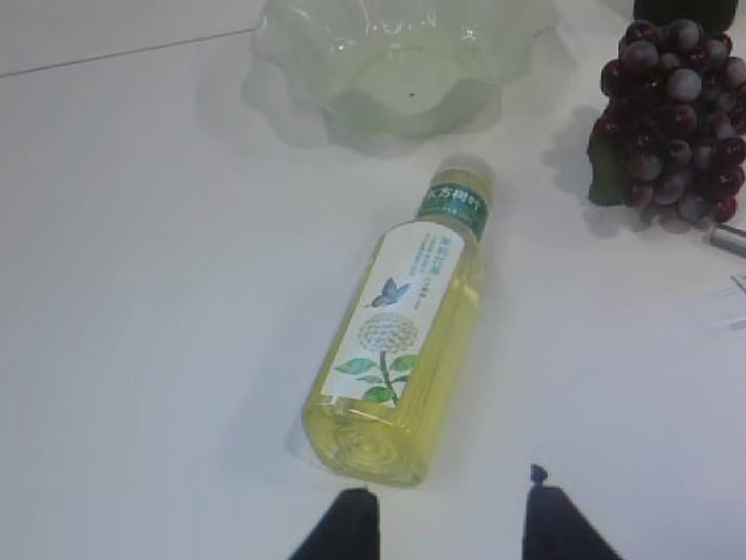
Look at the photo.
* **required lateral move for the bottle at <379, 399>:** Left
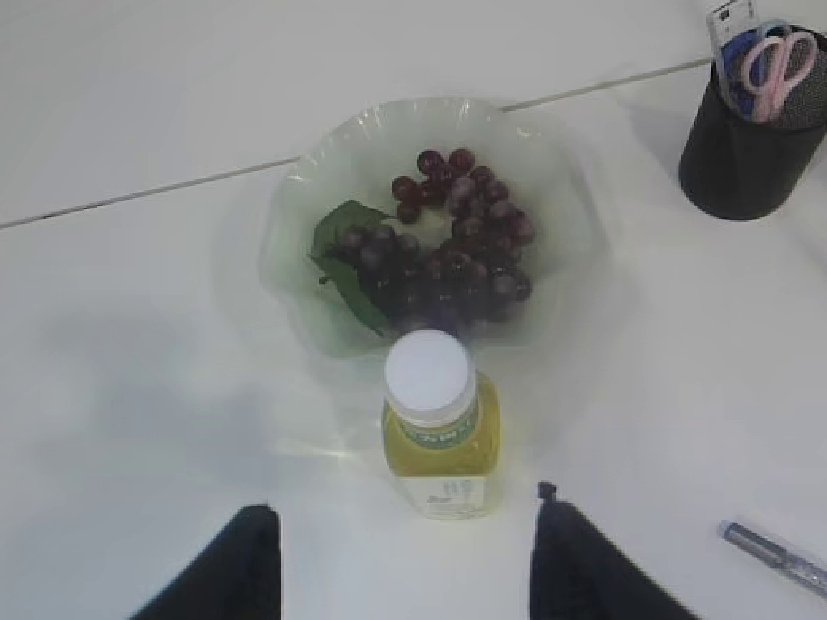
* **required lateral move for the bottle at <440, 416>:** Right
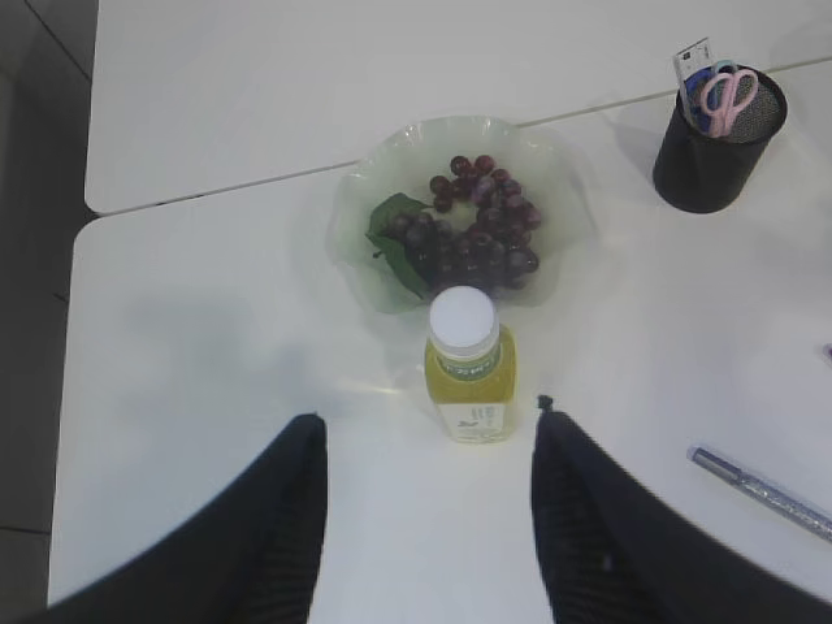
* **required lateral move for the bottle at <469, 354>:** Right
